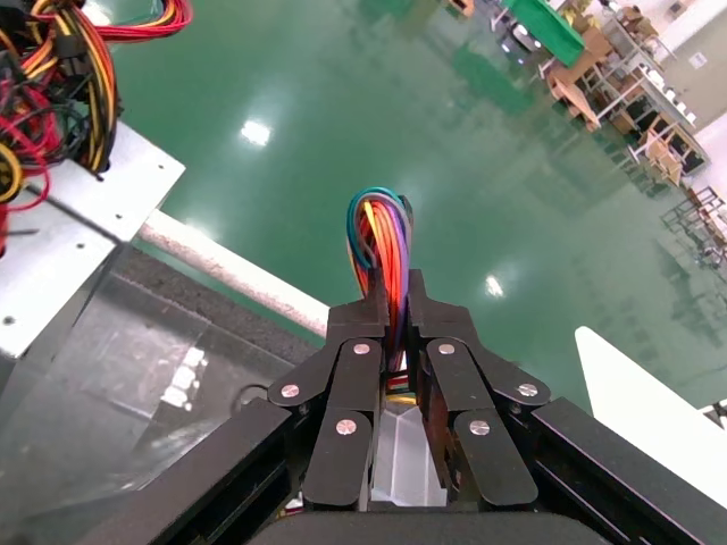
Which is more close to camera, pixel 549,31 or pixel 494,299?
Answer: pixel 494,299
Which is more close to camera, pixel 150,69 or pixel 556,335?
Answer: pixel 150,69
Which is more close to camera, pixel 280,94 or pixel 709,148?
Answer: pixel 280,94
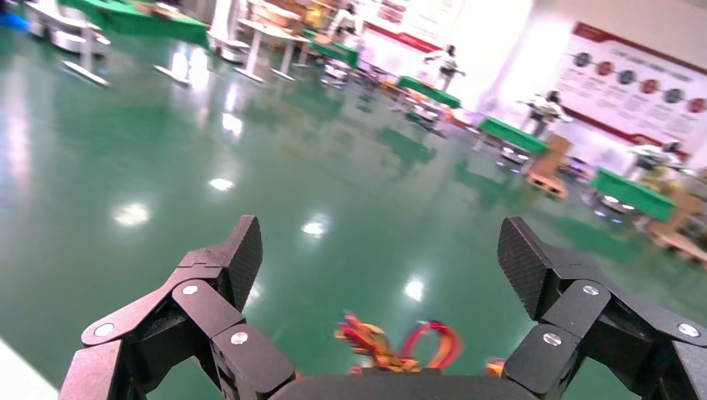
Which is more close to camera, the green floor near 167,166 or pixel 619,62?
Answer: green floor near 167,166
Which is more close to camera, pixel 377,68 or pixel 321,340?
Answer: pixel 321,340
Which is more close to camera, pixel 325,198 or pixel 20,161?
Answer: pixel 20,161
